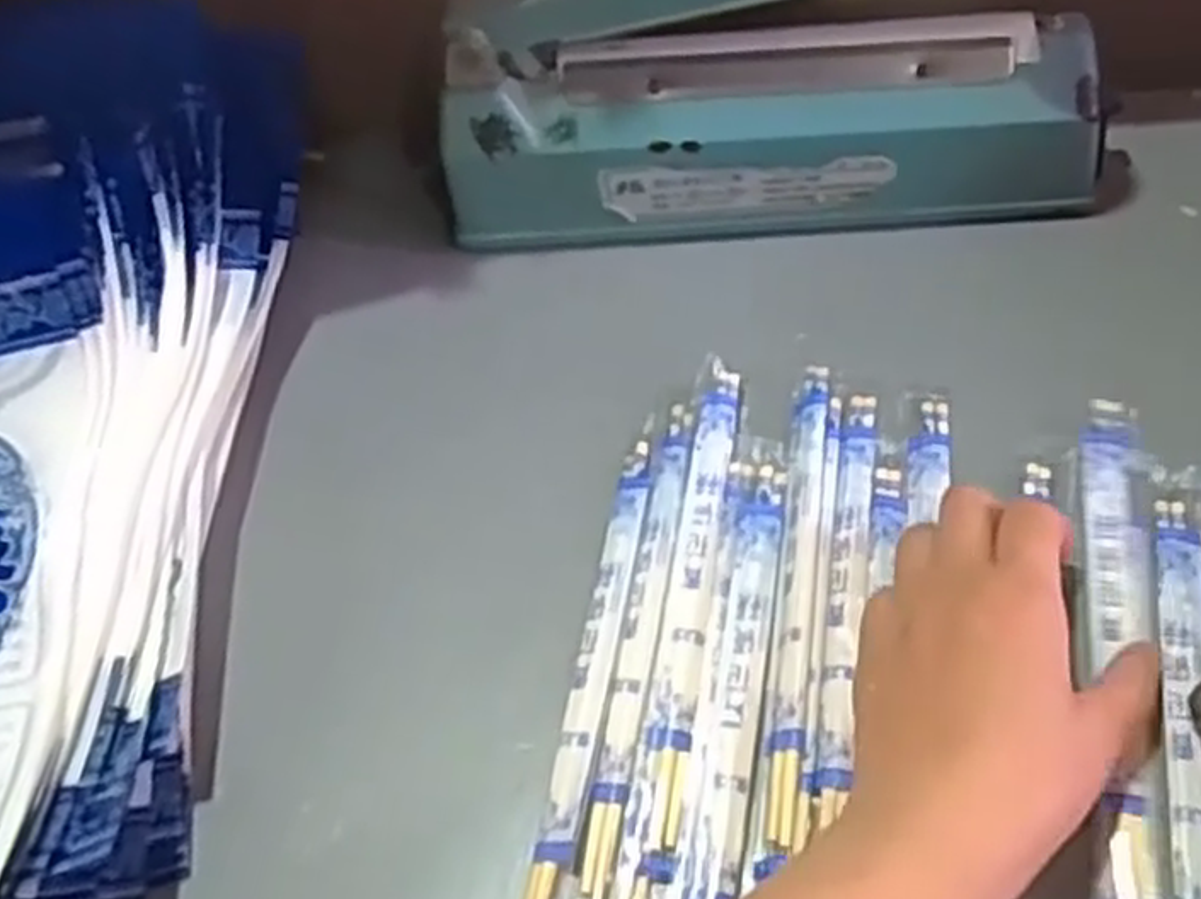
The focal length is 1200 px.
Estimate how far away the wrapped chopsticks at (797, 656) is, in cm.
45.1
